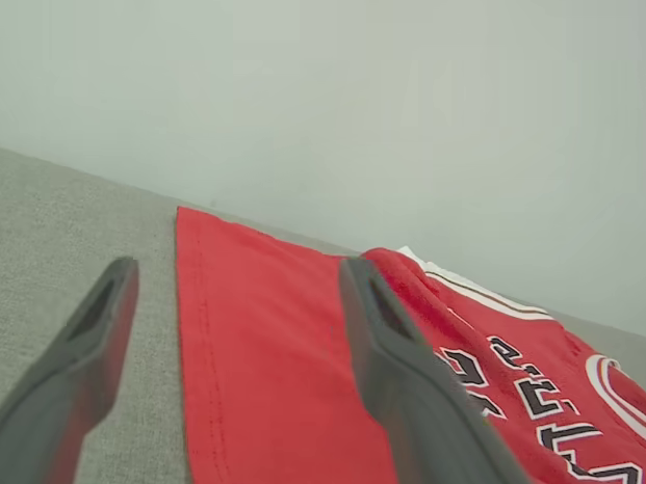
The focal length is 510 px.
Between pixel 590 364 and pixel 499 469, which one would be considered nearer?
pixel 499 469

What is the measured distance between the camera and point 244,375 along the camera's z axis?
259 mm

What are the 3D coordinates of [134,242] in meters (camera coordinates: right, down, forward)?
(-0.127, 0.001, 0.329)

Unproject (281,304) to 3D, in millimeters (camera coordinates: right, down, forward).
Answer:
(-27, 40, 326)

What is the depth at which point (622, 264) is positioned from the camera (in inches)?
32.25

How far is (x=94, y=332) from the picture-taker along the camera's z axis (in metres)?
0.081

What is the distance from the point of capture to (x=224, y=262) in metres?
0.339

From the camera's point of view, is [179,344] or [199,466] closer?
[199,466]

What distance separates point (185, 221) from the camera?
0.368m

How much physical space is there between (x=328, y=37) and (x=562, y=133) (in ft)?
1.074

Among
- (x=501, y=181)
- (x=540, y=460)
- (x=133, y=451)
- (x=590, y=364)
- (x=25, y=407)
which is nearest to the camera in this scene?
(x=25, y=407)

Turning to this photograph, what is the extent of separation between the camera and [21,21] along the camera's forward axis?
1.543 feet

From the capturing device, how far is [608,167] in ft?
2.380

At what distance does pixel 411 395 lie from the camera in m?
0.076

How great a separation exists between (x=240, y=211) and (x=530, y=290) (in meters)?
0.449

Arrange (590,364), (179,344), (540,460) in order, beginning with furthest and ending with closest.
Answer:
(590,364)
(540,460)
(179,344)

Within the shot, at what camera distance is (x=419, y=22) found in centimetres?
57.3

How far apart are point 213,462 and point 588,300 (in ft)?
2.524

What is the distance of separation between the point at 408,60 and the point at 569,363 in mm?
352

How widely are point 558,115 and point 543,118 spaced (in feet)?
0.059

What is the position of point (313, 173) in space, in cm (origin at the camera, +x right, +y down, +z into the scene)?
(-1.3, -8.5, 63.7)

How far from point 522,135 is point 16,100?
60.5 cm
